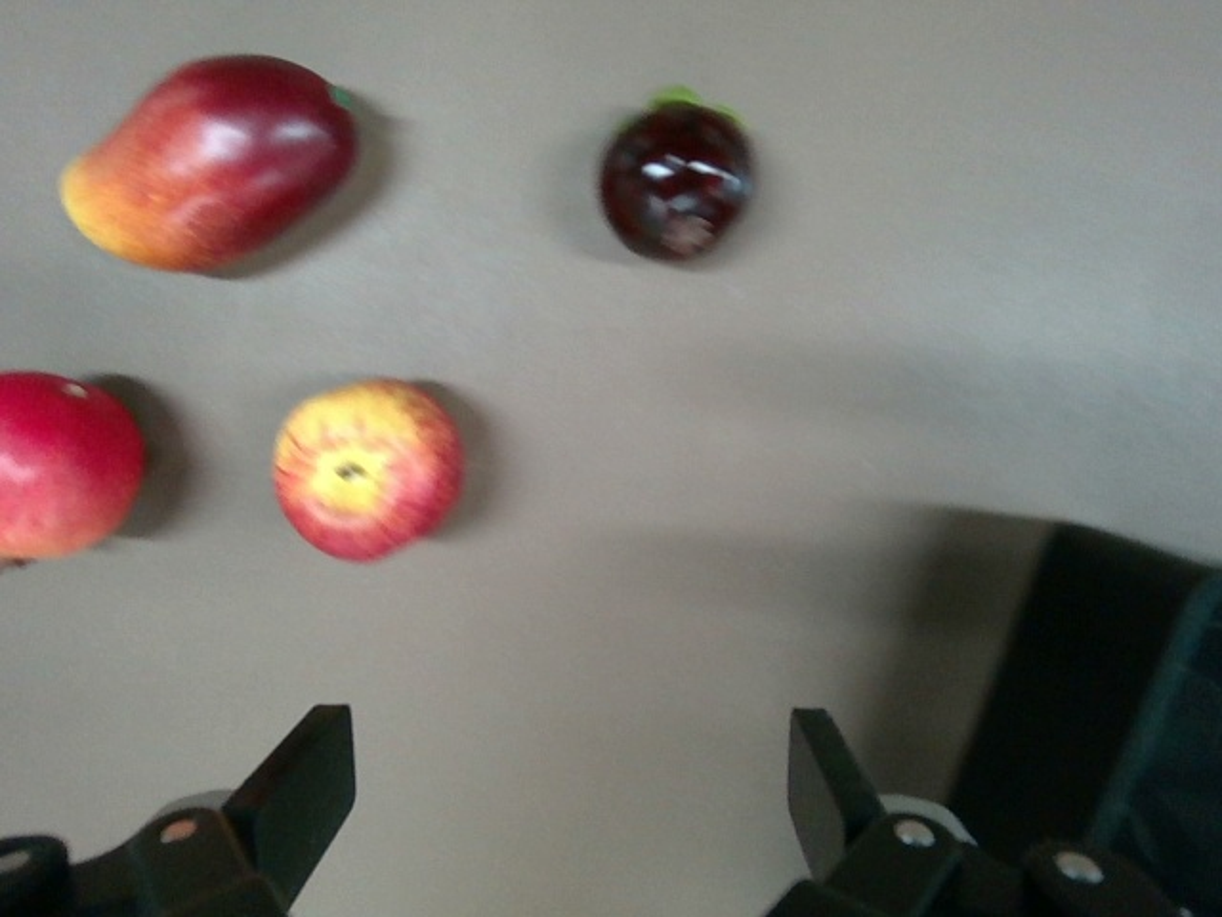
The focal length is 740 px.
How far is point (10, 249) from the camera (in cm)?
33.7
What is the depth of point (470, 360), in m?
0.339
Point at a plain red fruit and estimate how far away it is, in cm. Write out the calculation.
Pixel: (60, 465)
Endpoints: (73, 381), (73, 553)
Size in the image = 553 - 381 = 172 px
Physical size ≈ 7.3 cm
Distance = focal length · physical size / size in the image = 740 · 7.3 / 172 = 31.4 cm
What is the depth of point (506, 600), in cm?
36.0
